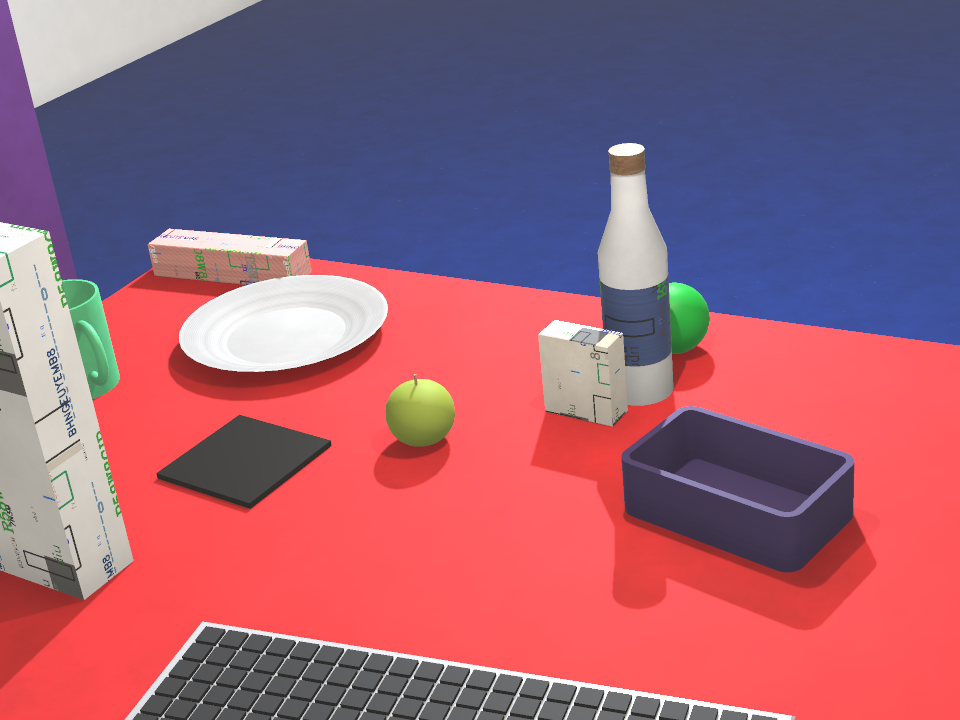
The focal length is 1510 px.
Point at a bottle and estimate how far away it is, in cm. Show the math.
Location: (636, 280)
Endpoints: (626, 143), (640, 405)
Apparent span = sqrt((640 - 626)^2 + (405 - 143)^2) = 262 px
Physical span ≈ 23.6 cm
Distance from the camera = focal length * physical span / apparent span = 1510 * 23.6 / 262 = 136.0 cm
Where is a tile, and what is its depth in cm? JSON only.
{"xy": [244, 460], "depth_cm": 131.9}
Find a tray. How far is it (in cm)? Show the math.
Location: (743, 474)
Endpoints: (622, 453), (848, 522)
Apparent span = sqrt((848 - 622)^2 + (522 - 453)^2) = 236 px
Physical span ≈ 17.9 cm
Distance from the camera = focal length * physical span / apparent span = 1510 * 17.9 / 236 = 114.5 cm
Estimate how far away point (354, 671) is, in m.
1.036
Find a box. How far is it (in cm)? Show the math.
Location: (583, 372)
Endpoints: (580, 325), (586, 420)
Apparent span = sqrt((586 - 580)^2 + (420 - 325)^2) = 95 px
Physical span ≈ 8.5 cm
Distance from the camera = focal length * physical span / apparent span = 1510 * 8.5 / 95 = 135.1 cm
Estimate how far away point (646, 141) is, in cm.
369.4
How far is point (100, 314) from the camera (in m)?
1.447
